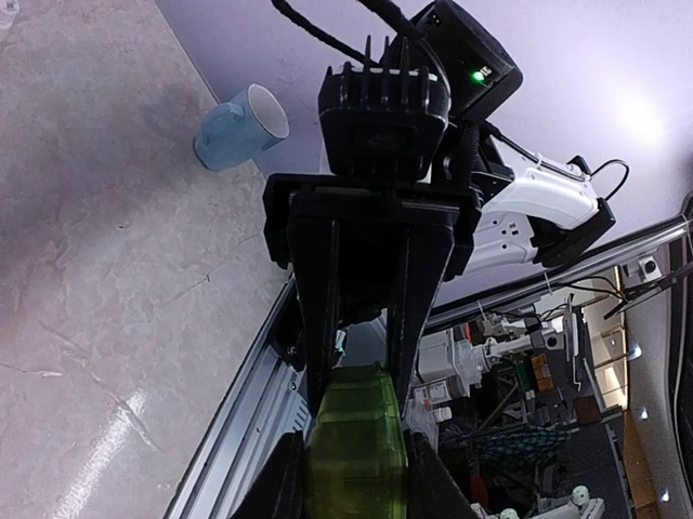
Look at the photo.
Prompt: whats closer to the camera the surface at <558, 94> or the surface at <178, 364>
Response: the surface at <178, 364>

Prompt: Which object has the greater depth, the surface at <130, 447> or the surface at <518, 289>?
Response: the surface at <518, 289>

Prompt: What's the distance from my viewpoint to the surface at <79, 245>?
Response: 0.28 metres

Prompt: Guess how far the surface at <496, 494> is from the lens.
Response: 2.74 metres

Prompt: How far away from the viewer does the surface at <544, 463> sit?
Response: 2.63 metres

